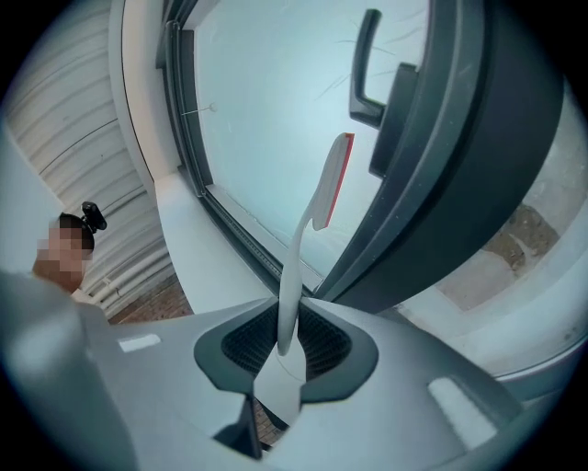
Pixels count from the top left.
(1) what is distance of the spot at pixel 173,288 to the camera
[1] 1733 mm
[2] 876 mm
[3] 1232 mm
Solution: 3
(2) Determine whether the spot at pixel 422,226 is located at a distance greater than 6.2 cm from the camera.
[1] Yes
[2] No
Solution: 1
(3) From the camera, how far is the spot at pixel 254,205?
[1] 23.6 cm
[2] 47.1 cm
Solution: 2
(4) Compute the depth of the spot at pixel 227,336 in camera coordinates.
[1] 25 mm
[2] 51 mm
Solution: 2
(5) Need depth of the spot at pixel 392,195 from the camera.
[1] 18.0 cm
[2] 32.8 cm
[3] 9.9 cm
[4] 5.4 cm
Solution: 3
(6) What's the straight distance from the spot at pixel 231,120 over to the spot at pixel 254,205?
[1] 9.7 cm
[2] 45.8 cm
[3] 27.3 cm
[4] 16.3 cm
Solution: 3
